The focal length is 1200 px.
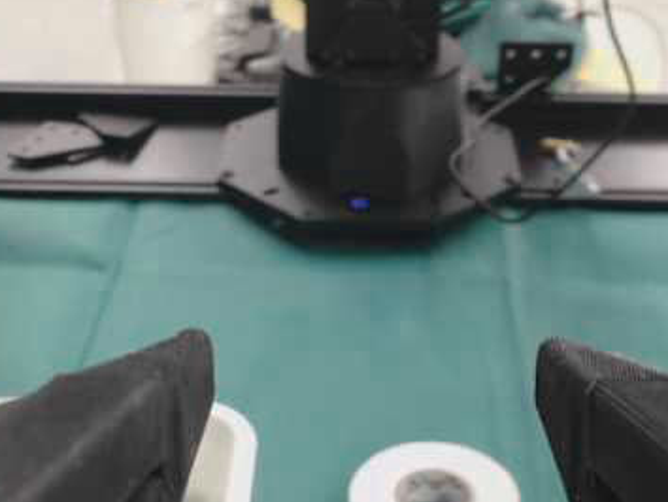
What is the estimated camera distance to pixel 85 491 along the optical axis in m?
0.114

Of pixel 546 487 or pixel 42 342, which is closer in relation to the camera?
pixel 546 487

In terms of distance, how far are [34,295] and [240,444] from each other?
0.264m

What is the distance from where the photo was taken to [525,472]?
58.2 cm

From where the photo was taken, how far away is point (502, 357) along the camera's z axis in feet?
2.201

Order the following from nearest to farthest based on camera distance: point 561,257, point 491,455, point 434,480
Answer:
point 434,480 < point 491,455 < point 561,257

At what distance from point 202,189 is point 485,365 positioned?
10.45 inches

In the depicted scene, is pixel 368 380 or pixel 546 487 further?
pixel 368 380

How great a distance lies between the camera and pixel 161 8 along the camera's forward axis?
4.465ft

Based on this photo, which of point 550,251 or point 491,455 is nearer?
point 491,455

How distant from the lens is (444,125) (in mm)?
779

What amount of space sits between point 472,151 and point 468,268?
11.9cm

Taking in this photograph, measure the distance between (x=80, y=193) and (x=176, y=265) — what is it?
4.66 inches

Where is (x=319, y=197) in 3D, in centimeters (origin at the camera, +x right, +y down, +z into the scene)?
(-0.9, -3.5, 79.3)

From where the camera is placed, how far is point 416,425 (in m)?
0.615

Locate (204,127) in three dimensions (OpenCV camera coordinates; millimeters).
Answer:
(-99, -95, 931)

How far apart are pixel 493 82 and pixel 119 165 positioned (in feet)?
0.977

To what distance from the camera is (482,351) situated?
677 mm

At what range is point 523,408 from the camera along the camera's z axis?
0.630 m

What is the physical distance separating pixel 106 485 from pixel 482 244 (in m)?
0.679

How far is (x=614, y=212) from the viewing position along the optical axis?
0.827m

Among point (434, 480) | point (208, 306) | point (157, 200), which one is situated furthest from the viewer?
point (157, 200)

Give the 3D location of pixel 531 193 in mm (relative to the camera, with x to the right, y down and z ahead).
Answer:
(136, -40, 831)
